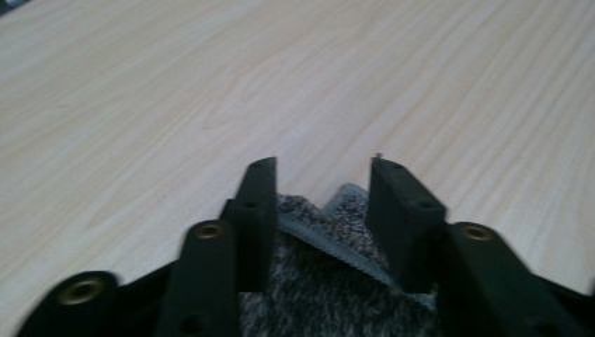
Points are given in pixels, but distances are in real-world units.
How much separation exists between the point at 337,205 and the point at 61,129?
0.514ft

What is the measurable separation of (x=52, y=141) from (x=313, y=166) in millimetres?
143

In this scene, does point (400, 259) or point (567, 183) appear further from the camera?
point (567, 183)

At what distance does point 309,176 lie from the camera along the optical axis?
0.153 metres

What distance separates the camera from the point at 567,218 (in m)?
0.142

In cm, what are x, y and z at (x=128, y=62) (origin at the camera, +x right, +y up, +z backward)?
(-10.4, 6.6, -18.7)

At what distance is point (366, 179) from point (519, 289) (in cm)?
10.1

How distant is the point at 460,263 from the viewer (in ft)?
0.203

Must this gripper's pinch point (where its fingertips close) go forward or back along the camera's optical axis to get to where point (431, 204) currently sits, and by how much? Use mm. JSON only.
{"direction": "back", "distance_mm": 38}

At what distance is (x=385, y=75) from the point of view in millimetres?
178

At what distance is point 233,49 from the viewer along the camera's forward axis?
0.620 feet

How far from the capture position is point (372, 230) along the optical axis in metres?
0.102

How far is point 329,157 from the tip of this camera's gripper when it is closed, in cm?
4.6

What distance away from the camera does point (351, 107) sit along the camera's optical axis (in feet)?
0.557

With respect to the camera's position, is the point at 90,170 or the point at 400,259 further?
the point at 90,170

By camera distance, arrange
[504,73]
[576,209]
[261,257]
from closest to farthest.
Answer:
[261,257] < [576,209] < [504,73]

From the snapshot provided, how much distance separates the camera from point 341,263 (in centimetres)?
11.0

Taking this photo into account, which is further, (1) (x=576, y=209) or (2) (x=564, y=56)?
(2) (x=564, y=56)

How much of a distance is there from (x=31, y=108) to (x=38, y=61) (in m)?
0.037

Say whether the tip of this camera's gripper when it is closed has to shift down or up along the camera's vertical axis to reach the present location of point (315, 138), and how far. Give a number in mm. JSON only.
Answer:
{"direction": "up", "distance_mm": 24}

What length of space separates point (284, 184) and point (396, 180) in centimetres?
7.3

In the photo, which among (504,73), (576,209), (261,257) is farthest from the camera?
(504,73)

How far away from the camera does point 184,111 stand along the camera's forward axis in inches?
6.72

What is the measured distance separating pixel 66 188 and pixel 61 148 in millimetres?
26

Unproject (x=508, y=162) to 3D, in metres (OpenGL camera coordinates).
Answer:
(0.108, 0.003, -0.154)

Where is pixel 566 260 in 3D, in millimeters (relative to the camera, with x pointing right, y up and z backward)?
(119, -41, -134)

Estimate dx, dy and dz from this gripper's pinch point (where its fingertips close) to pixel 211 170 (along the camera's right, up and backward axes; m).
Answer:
(-0.054, 0.007, -0.042)
